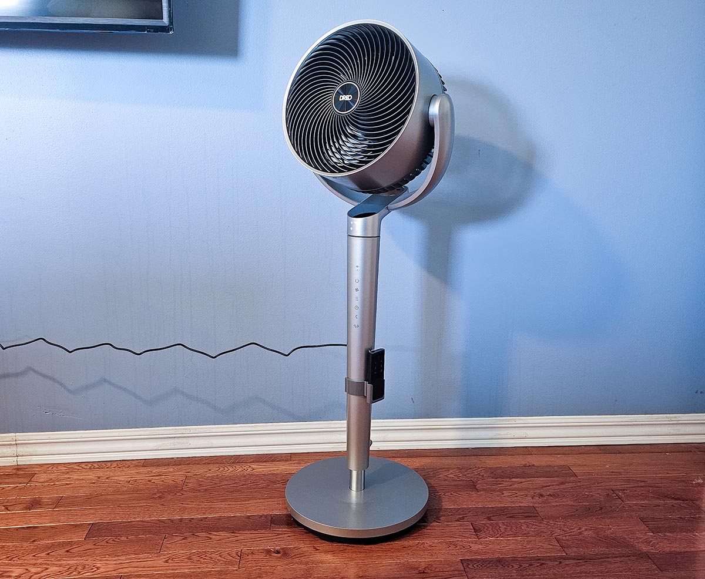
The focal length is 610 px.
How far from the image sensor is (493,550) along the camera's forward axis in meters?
1.29

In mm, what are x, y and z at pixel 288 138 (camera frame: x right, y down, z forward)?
(-130, -306, 1238)

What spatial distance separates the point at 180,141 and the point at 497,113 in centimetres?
83

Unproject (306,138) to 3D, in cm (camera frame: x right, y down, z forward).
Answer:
(-9, -30, 124)

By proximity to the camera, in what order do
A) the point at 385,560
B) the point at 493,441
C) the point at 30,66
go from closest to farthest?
the point at 385,560 → the point at 30,66 → the point at 493,441

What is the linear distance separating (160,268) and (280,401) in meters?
0.49

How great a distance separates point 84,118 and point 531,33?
1.16 meters

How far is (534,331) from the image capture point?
1742mm

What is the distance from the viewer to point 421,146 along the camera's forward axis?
1.19 metres

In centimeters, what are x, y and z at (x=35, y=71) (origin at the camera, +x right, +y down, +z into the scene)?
(-77, -53, 149)

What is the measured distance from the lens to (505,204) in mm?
1663

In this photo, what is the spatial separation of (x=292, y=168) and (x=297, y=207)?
103 millimetres

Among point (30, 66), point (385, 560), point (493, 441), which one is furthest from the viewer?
point (493, 441)

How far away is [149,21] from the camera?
4.64 ft

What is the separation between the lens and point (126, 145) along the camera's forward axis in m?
1.54

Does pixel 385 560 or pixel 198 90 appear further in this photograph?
pixel 198 90

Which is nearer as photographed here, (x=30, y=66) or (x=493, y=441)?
(x=30, y=66)

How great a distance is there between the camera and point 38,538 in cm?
131

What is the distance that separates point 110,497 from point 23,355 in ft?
1.49

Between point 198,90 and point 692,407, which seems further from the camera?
point 692,407

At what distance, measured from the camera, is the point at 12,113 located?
1.50 m

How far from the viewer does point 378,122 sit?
3.79 feet

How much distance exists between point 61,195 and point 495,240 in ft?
3.75
